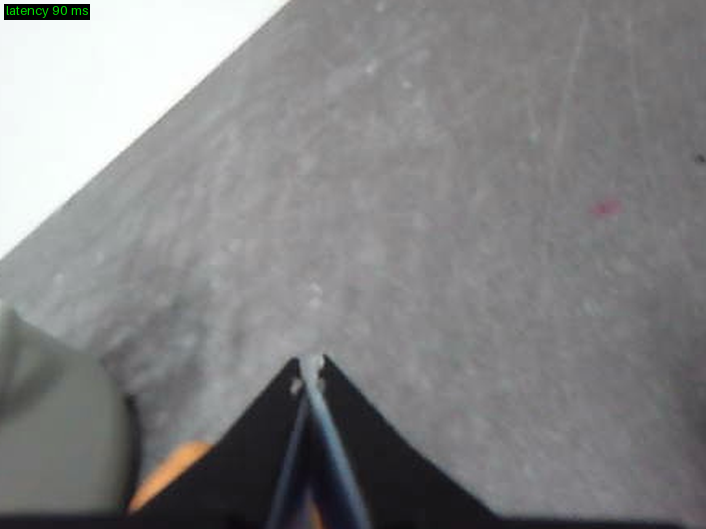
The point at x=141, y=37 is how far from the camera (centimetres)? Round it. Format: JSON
{"answer_cm": 78}
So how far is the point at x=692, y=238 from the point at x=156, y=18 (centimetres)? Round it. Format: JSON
{"answer_cm": 66}
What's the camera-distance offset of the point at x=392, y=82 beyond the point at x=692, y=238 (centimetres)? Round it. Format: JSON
{"answer_cm": 22}
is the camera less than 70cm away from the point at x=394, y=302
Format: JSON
{"answer": true}
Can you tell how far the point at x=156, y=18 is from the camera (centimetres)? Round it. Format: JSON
{"answer_cm": 76}
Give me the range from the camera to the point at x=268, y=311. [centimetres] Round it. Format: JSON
{"answer_cm": 41}
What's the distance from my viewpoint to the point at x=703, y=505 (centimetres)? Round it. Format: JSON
{"answer_cm": 20}
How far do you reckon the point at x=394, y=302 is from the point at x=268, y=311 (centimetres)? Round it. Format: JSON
{"answer_cm": 10}
